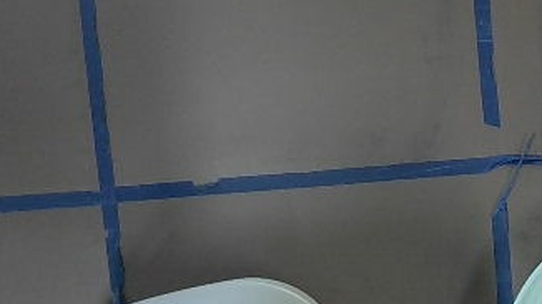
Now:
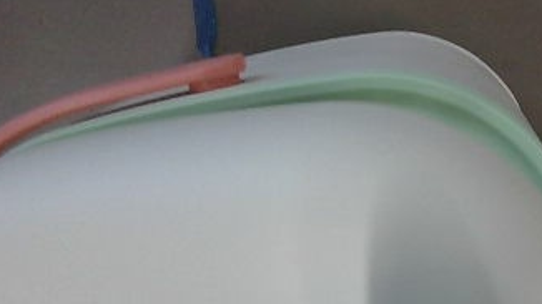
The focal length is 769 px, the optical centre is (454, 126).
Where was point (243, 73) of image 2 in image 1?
out of view
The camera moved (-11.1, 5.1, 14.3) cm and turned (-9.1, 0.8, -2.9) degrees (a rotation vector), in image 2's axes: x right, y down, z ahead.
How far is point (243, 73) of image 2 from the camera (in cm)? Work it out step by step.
Same point in image 1: out of view, so can't triangulate
Estimated depth ≈ 22.6 cm
